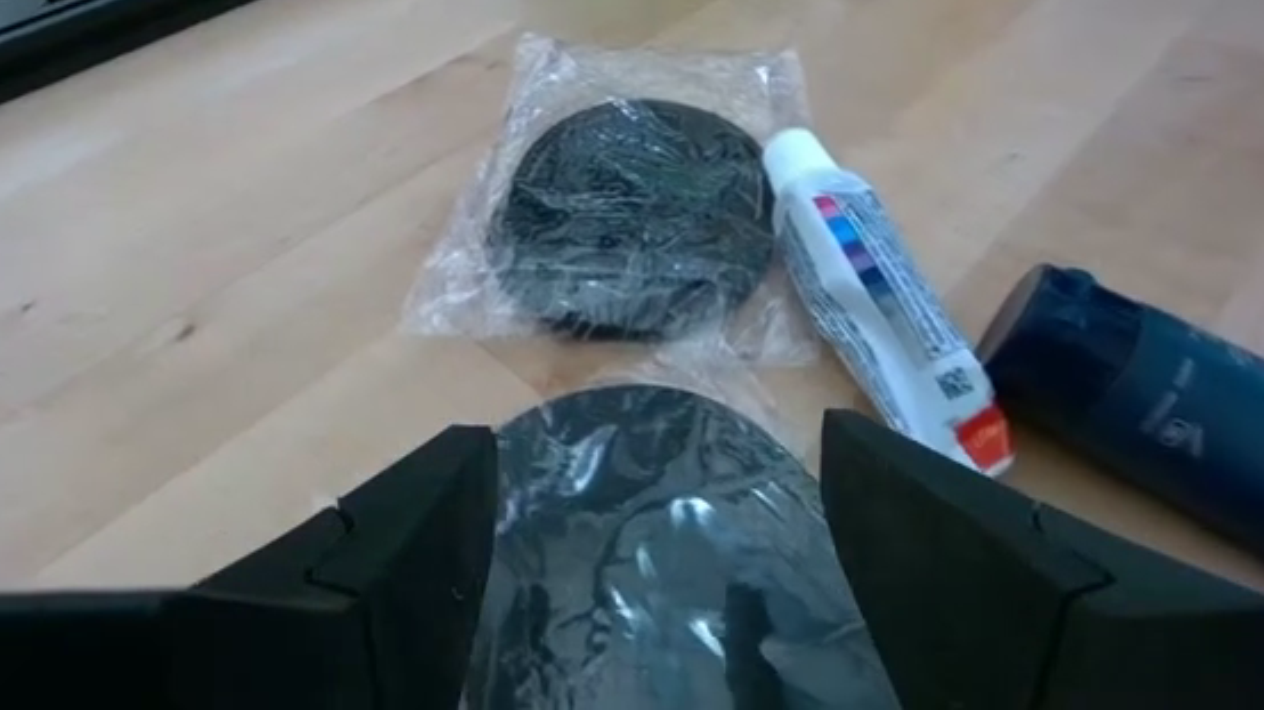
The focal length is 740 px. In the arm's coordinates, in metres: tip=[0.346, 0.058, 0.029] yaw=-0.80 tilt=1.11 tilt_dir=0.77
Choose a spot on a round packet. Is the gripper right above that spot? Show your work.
Round packet: pixel (635, 505)
Going straight down, the gripper lands at: (646, 520)
Error right in the image ≈ -0.002 m
Error up in the image ≈ 0.004 m
Image right, in the arm's axes = (cos(yaw), sin(yaw)) = (cos(-0.80), sin(-0.80)) = (0.697, -0.717)
Image up, in the arm's axes = (-sin(yaw), cos(yaw)) = (0.717, 0.697)
Move = error right × image right + error up × image up = -0.002 × (0.697, -0.717) + 0.004 × (0.717, 0.697) = (0.001, 0.004) m
Goal = tip + move = (0.346, 0.058) + (0.001, 0.004) = (0.347, 0.062) m
Distance to move = √(0.001² + 0.004²) = 0.004 m
Lined up (within 0.02 m)? 0.004 < 0.02, so yes
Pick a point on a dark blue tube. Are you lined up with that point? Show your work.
Dark blue tube: pixel (1151, 402)
Going straight down, the gripper lands at: (646, 520)
Error right in the image ≈ 0.086 m
Error up in the image ≈ 0.013 m
Image right, in the arm's axes = (cos(yaw), sin(yaw)) = (cos(-0.80), sin(-0.80)) = (0.697, -0.717)
Image up, in the arm's axes = (-sin(yaw), cos(yaw)) = (0.717, 0.697)
Move = error right × image right + error up × image up = 0.086 × (0.697, -0.717) + 0.013 × (0.717, 0.697) = (0.069, -0.053) m
Goal = tip + move = (0.346, 0.058) + (0.069, -0.053) = (0.415, 0.005) m
Distance to move = √(0.069² + (-0.053)²) = 0.087 m
Lined up (within 0.02 m)? 0.087 ≥ 0.02, so no
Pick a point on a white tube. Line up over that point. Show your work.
White tube: pixel (879, 288)
Going straight down, the gripper lands at: (646, 520)
Error right in the image ≈ 0.047 m
Error up in the image ≈ 0.042 m
Image right, in the arm's axes = (cos(yaw), sin(yaw)) = (cos(-0.80), sin(-0.80)) = (0.697, -0.717)
Image up, in the arm's axes = (-sin(yaw), cos(yaw)) = (0.717, 0.697)
Move = error right × image right + error up × image up = 0.047 × (0.697, -0.717) + 0.042 × (0.717, 0.697) = (0.063, -0.004) m
Goal = tip + move = (0.346, 0.058) + (0.063, -0.004) = (0.409, 0.054) m
Distance to move = √(0.063² + (-0.004)²) = 0.063 m
Lined up before the move (within 0.02 m)? 0.063 ≥ 0.02, so no
